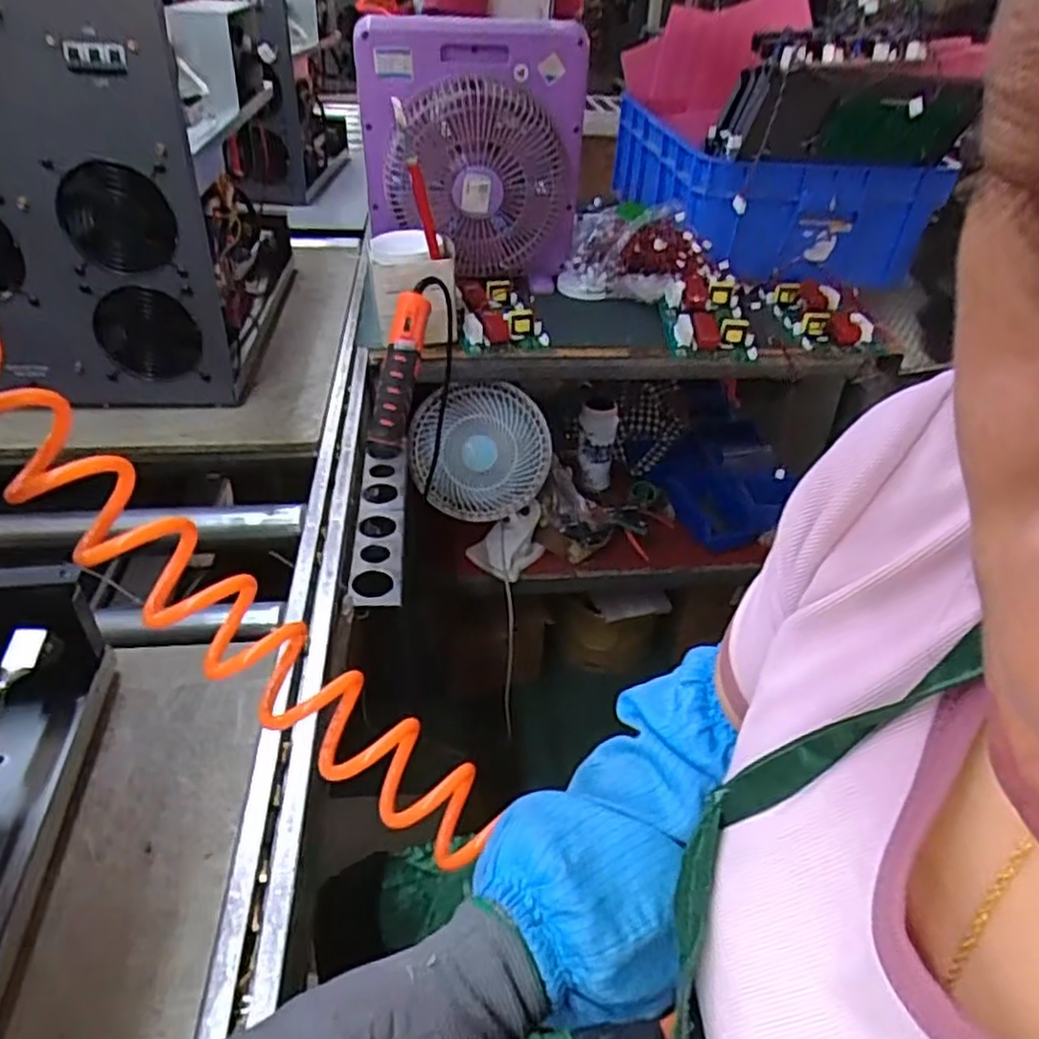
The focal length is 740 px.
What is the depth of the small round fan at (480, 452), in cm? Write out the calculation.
Opposite edges: (408, 452), (552, 452)
Real span across the line of sight ≈ 22.3 cm
Apparent span = 552 − 408 = 144 px
Distance = focal length × real span / apparent span = 740 × 22.3 / 144 = 114.6 cm
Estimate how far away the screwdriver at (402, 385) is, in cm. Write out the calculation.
Opposite edges: (415, 290), (382, 458)
Real span across the line of sight ≈ 20.5 cm
Apparent span = √((415 − 382)² + (458 − 290)²) = 171 px
Distance = focal length × real span / apparent span = 740 × 20.5 / 171 = 88.7 cm
